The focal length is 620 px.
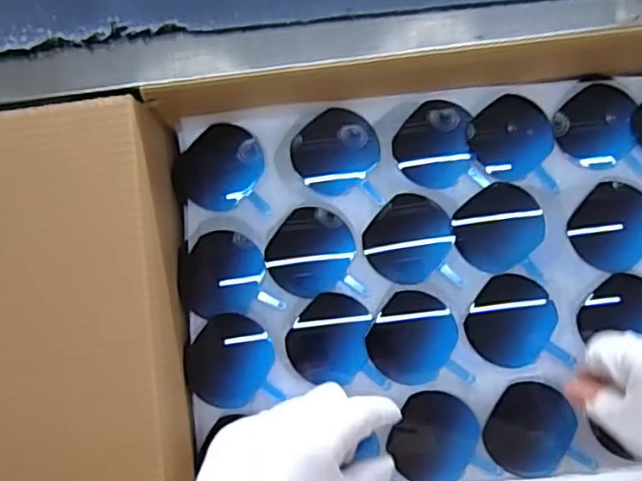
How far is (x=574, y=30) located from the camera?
0.41 m

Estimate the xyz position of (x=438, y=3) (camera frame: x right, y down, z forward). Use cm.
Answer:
(7.7, -15.5, 40.6)

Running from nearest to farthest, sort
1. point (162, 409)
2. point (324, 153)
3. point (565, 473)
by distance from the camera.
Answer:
point (162, 409)
point (565, 473)
point (324, 153)

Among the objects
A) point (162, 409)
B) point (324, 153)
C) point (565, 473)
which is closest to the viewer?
point (162, 409)

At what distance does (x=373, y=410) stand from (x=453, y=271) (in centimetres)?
12.2

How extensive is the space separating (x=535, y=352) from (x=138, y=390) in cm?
26.5

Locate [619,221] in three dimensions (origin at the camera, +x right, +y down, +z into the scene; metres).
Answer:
(0.212, -0.014, 0.440)

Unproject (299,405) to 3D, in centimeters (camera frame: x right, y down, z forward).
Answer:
(-1.2, 9.7, 36.4)

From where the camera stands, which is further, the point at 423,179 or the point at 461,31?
the point at 423,179

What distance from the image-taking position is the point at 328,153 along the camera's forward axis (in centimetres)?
56.0

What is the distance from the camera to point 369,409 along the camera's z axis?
367 millimetres

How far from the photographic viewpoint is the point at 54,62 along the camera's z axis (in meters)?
0.41

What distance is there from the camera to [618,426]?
34.6cm

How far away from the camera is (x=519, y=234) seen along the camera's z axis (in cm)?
44.2

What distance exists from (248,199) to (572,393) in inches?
9.99

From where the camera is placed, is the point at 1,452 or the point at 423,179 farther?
the point at 423,179

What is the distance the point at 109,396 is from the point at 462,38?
32.0cm

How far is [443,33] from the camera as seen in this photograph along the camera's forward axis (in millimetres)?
407

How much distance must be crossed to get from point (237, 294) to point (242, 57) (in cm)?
16.2

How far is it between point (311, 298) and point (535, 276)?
6.23 inches

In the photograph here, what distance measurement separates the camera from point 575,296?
0.43 metres

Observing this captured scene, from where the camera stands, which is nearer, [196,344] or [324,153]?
[196,344]

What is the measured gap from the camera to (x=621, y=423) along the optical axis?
0.34 metres
